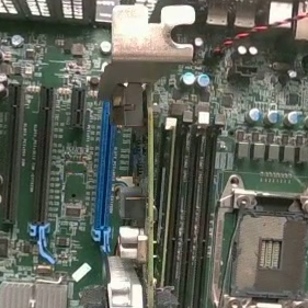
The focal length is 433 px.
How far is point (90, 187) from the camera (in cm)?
28.7
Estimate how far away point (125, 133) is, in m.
0.284
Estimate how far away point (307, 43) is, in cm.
26.8
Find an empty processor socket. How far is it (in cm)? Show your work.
Position in the image: (272, 250)
Edge pixels: (267, 297), (273, 213)
Size in pixels = sqrt((273 - 267)**2 + (297 - 213)**2) = 84 px
Physical size ~ 5.7 cm
Depth = focal length * physical size / size in pixels = 433 * 5.7 / 84 = 29.4 cm
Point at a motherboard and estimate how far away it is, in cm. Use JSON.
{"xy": [49, 187], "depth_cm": 28.6}
